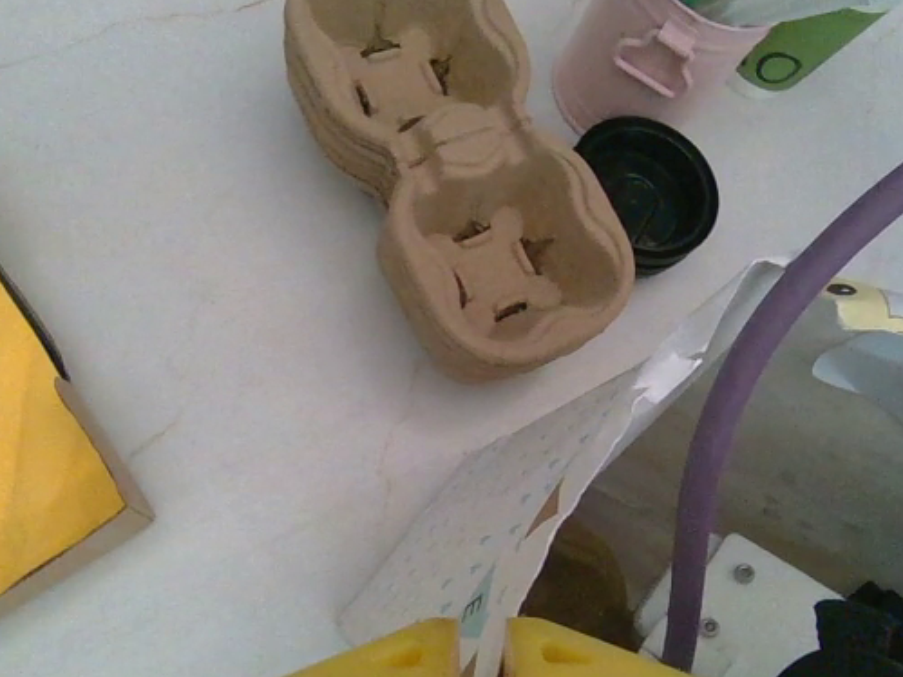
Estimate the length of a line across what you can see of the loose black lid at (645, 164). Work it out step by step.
Real size: about 8.6 cm
Opposite edges: (622, 117), (688, 251)
Size in pixels = sqrt((688 - 622)^2 + (251 - 117)^2) = 149 px
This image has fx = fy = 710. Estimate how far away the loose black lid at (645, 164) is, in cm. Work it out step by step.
Distance = focal length * real size / size in pixels = 710 * 8.6 / 149 = 41.0 cm
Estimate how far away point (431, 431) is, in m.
0.375
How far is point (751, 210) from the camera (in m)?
0.470
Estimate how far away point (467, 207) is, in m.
0.348
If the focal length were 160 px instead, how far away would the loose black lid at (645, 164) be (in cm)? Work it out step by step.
Distance = focal length * real size / size in pixels = 160 * 8.6 / 149 = 9.2 cm
